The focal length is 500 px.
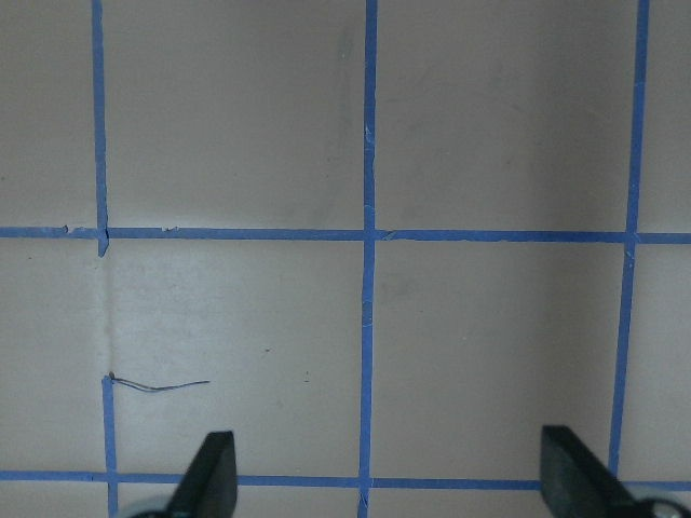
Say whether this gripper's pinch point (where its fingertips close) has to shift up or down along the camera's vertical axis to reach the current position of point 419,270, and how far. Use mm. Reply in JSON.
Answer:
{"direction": "up", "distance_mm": 47}

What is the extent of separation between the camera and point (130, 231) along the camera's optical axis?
46.6cm

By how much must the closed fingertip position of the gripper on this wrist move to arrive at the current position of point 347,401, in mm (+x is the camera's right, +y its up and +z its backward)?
(-12, -79, -320)

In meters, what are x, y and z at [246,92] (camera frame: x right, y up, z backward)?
(-0.091, 0.150, -0.450)

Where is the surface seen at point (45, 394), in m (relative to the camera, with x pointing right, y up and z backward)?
(-0.292, -0.131, -0.484)

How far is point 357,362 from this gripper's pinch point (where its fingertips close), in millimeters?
318

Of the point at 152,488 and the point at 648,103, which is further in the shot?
the point at 152,488

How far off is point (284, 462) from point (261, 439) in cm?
3.2

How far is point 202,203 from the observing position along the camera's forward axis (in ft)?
1.515

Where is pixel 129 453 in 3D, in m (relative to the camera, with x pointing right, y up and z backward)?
(-0.214, -0.190, -0.489)

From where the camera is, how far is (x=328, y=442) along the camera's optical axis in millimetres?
485

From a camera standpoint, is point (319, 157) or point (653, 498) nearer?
point (319, 157)

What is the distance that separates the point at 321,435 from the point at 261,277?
163 mm

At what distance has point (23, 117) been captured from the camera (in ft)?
1.495

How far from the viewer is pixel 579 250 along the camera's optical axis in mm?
461

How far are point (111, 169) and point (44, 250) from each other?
101 mm

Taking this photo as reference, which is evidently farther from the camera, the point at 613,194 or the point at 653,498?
the point at 653,498

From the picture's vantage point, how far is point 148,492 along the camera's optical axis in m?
0.494

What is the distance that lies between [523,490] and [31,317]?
1.642 ft

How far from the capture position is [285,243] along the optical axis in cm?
46.5

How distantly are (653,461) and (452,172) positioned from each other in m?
0.340

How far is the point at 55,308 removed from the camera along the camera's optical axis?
475mm

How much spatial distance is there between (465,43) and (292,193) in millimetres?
203

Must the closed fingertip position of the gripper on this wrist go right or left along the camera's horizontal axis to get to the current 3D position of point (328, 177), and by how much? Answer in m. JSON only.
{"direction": "left", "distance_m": 0.029}

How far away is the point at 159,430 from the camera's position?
0.486 meters
